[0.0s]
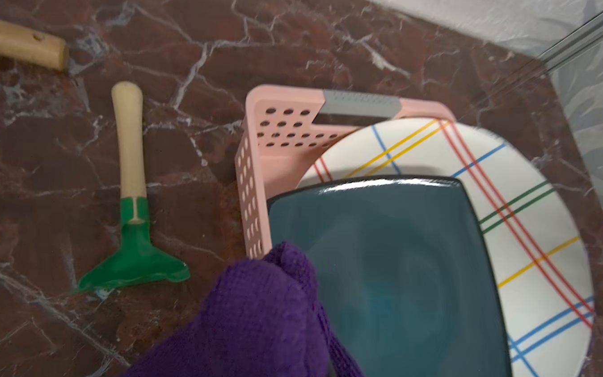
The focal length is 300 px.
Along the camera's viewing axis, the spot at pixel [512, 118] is 50.1 cm out.
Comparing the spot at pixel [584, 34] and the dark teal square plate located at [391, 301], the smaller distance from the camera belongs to the dark teal square plate located at [391, 301].
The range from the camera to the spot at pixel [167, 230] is 23.5 cm.
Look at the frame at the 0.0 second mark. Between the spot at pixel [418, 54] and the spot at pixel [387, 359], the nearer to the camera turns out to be the spot at pixel [387, 359].
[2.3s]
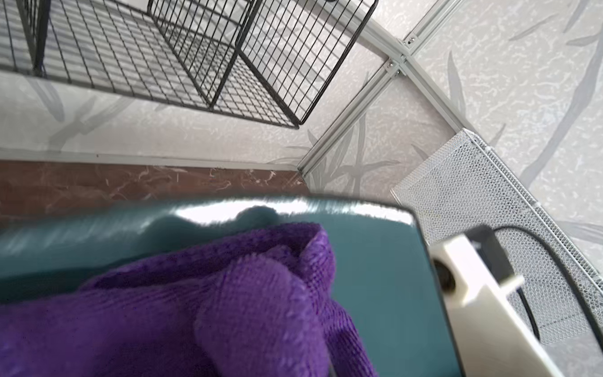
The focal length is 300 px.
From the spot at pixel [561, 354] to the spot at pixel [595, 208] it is 25.2 cm.
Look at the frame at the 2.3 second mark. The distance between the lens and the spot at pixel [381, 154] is 77.7 cm.
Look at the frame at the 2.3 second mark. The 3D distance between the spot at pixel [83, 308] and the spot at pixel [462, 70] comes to 75.7 cm.
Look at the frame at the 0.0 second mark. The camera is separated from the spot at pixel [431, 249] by 23.7 cm.
